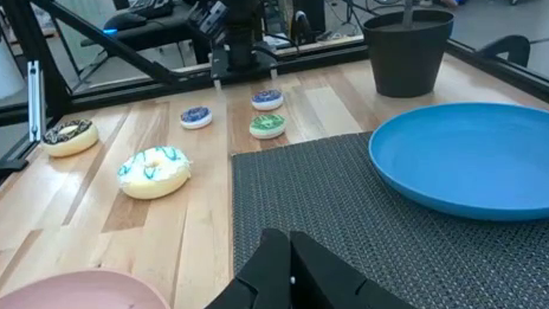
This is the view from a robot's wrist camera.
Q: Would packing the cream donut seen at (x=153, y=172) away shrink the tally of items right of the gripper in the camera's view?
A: no
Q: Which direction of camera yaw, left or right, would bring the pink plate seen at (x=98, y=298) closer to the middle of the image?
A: left
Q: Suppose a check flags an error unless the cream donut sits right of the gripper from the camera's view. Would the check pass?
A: no
